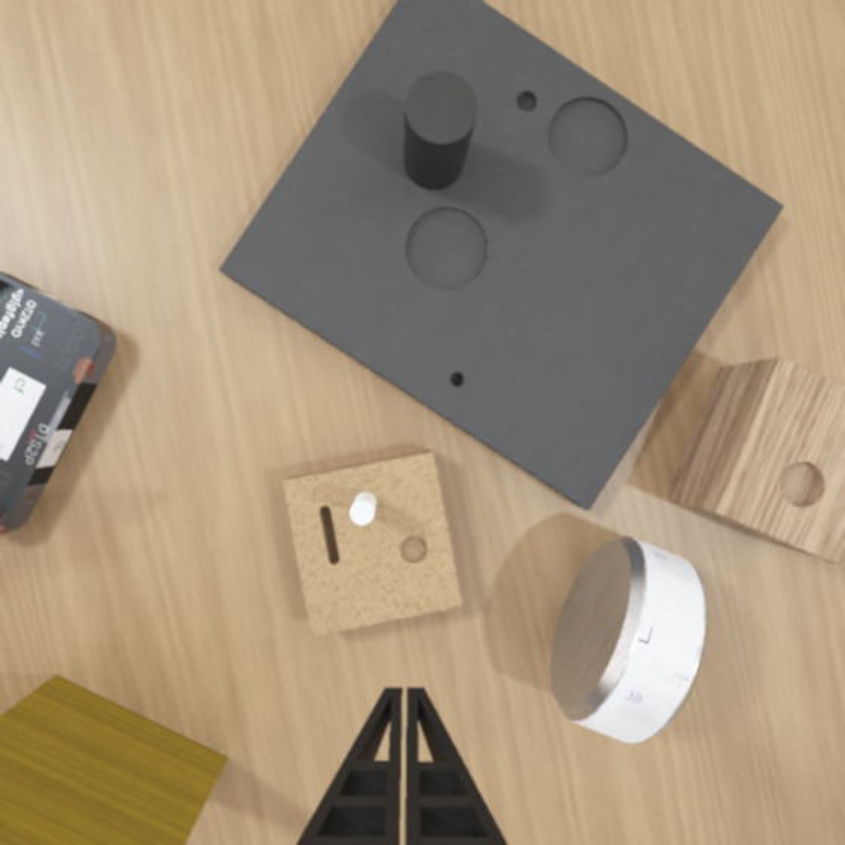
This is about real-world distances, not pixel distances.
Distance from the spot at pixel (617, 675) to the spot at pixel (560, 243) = 19.9 cm
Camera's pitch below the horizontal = 88°
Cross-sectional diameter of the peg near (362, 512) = 1.0 cm
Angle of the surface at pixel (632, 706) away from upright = 64°
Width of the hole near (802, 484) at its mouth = 2.0 cm
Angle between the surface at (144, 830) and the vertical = 0°
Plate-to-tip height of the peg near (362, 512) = 3.6 cm
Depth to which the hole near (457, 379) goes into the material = 0.7 cm
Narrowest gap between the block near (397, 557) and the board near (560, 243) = 1.7 cm
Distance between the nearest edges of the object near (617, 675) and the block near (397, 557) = 5.1 cm
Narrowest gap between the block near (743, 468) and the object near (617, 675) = 2.4 cm
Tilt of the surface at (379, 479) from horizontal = 0°
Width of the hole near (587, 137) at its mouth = 4.0 cm
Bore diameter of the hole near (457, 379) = 0.7 cm
